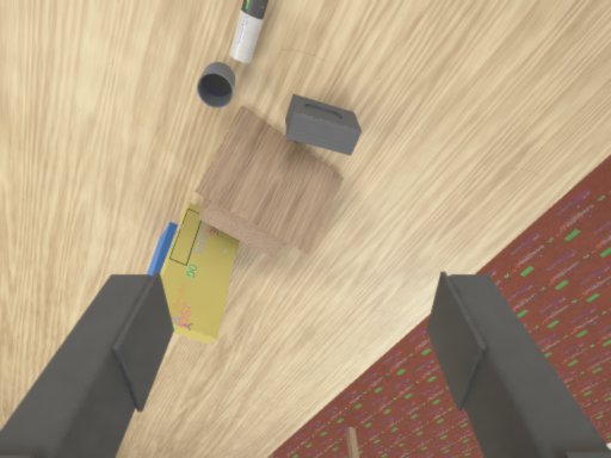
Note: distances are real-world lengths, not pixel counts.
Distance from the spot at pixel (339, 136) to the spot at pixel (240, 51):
0.109m
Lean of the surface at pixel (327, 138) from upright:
90°
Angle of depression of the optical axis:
49°
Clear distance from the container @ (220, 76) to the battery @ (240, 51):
0.012m
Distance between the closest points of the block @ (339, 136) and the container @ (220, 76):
0.053m
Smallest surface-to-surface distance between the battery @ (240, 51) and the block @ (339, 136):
0.048m
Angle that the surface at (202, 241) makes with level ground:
78°
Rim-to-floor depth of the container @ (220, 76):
0.022m
